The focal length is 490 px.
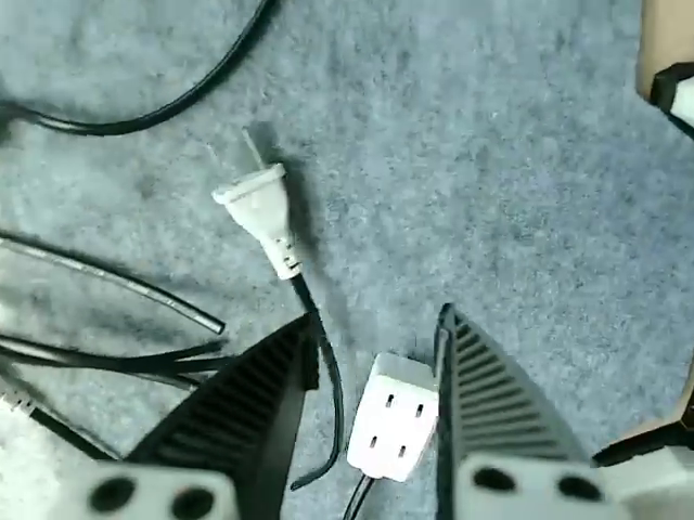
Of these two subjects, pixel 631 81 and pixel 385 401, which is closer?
pixel 631 81

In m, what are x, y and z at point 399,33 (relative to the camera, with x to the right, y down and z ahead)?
(0.016, -0.069, 0.148)

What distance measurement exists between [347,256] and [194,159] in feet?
0.21

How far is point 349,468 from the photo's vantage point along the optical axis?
22.8 cm

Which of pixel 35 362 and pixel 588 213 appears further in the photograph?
pixel 35 362

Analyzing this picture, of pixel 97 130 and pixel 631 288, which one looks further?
pixel 631 288

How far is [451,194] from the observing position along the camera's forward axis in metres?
0.17

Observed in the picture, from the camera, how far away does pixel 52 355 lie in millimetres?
189

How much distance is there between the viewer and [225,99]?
158 mm

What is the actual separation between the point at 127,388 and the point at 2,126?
0.11m

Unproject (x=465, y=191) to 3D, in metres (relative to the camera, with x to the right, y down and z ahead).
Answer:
(0.041, -0.024, 0.169)

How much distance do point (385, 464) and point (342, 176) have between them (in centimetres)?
11.8

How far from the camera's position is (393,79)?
6.04 inches

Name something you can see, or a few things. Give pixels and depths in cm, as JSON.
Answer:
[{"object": "white outlet socket", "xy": [393, 428], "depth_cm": 19.1}, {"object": "grey carpet", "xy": [521, 163], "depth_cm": 16.4}, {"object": "white two-prong plug", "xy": [258, 209], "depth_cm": 16.4}]

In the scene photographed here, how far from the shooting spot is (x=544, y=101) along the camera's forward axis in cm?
15.5

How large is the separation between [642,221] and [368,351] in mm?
111

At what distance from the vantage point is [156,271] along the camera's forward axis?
0.609ft

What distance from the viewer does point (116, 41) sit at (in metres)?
0.15
